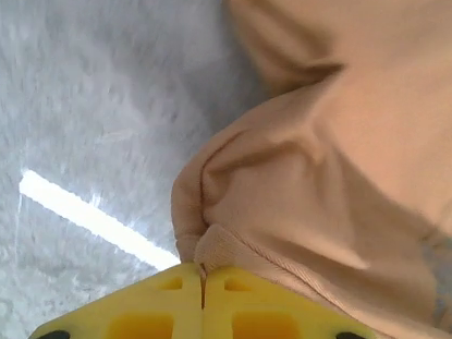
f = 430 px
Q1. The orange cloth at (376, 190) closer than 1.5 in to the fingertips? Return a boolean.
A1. False

